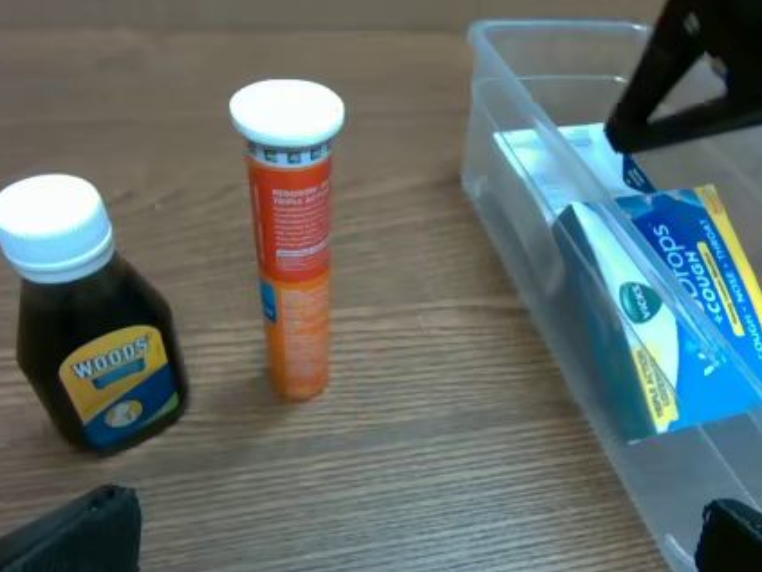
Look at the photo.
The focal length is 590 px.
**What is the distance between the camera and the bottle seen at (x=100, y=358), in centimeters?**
19.9 cm

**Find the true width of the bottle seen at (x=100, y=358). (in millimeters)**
46 mm

